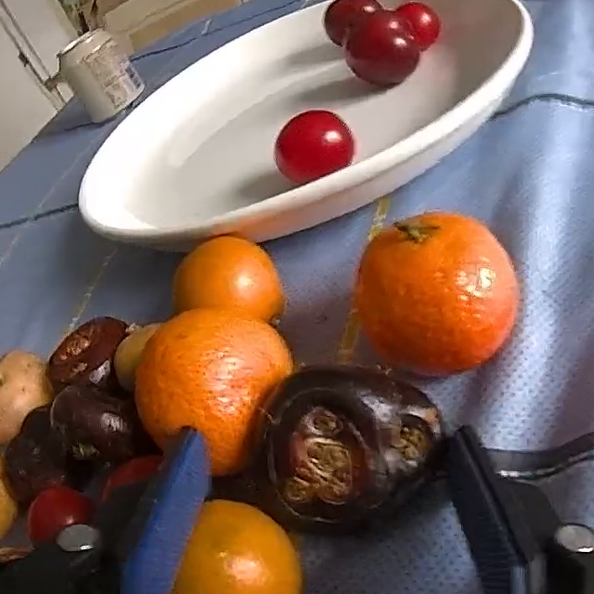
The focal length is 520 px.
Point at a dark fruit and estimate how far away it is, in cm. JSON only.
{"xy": [346, 447], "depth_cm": 11.2}
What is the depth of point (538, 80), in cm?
21.7
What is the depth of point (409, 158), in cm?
16.3
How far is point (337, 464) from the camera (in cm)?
11.1
